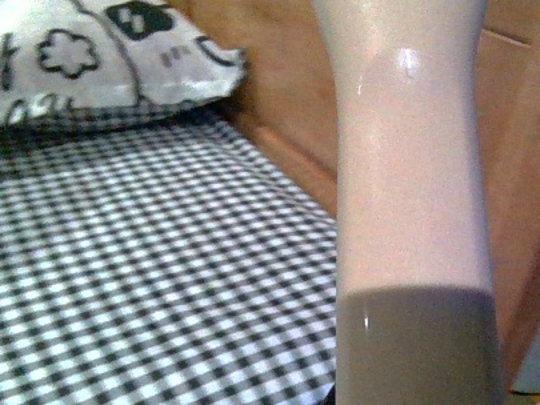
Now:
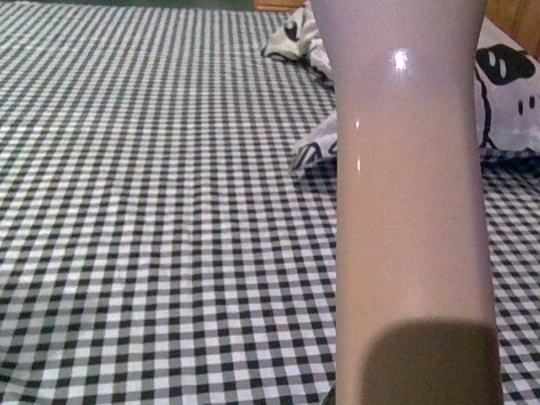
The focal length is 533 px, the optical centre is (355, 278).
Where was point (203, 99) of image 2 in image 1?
hidden
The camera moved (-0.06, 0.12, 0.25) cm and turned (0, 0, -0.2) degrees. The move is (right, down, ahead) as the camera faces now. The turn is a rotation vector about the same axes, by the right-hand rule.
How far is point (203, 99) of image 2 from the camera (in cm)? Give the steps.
Same point in image 1: hidden, so can't triangulate
Depth by eye ≈ 90.6 cm
